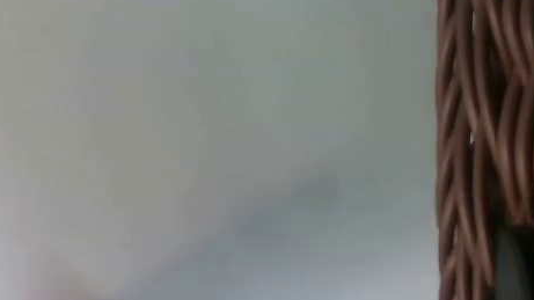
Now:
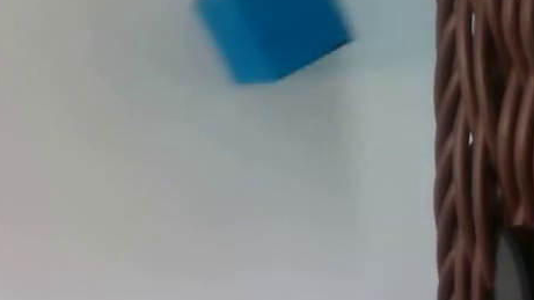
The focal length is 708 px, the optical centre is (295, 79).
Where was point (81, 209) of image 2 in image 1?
out of view
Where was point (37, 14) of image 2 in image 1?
out of view
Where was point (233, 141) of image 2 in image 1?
out of view
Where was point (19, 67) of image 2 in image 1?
out of view
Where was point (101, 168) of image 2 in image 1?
out of view
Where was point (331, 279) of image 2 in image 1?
out of view
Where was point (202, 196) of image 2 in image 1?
out of view
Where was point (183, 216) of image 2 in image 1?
out of view
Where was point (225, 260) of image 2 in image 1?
out of view
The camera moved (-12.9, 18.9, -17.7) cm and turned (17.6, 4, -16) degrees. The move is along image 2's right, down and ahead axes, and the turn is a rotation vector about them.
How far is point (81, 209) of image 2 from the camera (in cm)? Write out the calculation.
Same point in image 1: out of view, so can't triangulate
Depth ~ 32.9 cm
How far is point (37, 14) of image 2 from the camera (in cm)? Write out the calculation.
Same point in image 1: out of view, so can't triangulate
Depth ~ 32.5 cm
